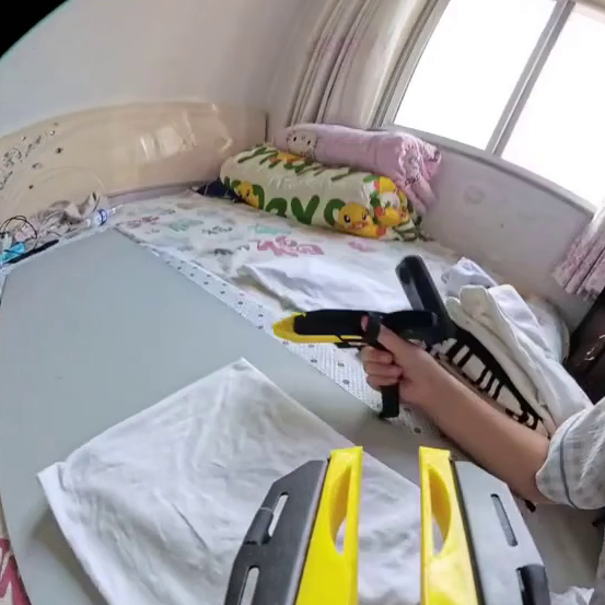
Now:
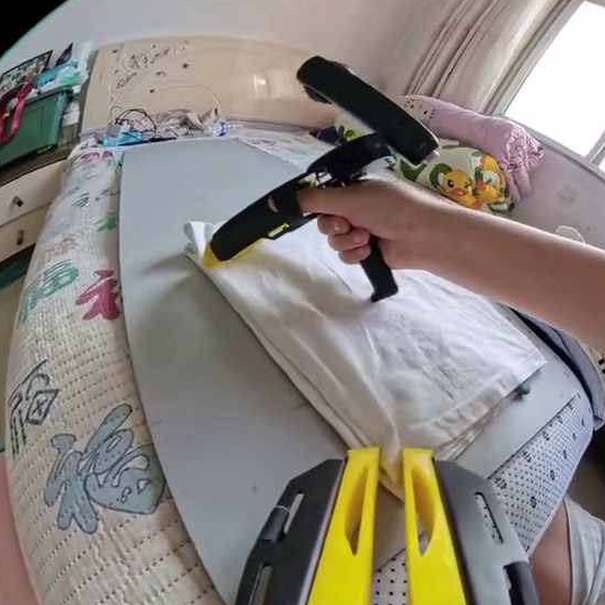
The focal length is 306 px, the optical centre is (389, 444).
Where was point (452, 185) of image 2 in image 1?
[349, 220]
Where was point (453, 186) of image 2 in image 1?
[350, 221]
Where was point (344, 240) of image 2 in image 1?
moved
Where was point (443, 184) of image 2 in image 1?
[339, 220]
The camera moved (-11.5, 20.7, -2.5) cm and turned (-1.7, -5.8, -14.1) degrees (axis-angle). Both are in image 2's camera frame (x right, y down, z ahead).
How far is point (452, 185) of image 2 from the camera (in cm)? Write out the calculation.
Match in image 1: (349, 220)
Lens distortion: too large to triangulate
Depth by eye ≈ 115.0 cm
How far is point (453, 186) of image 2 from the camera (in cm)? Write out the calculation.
Match in image 1: (350, 221)
Lens distortion: too large to triangulate
Depth by eye ≈ 115.5 cm
